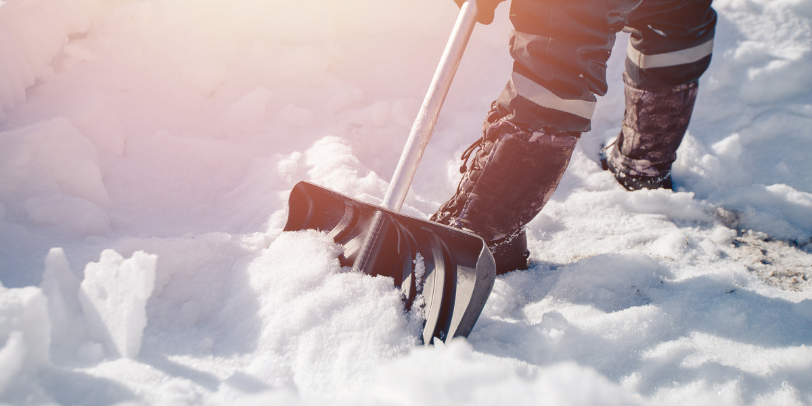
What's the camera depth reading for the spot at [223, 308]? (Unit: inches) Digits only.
37.2

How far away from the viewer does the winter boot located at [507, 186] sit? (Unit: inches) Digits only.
41.1

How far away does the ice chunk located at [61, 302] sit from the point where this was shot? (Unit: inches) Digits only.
31.3

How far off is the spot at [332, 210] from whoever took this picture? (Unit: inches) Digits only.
45.4

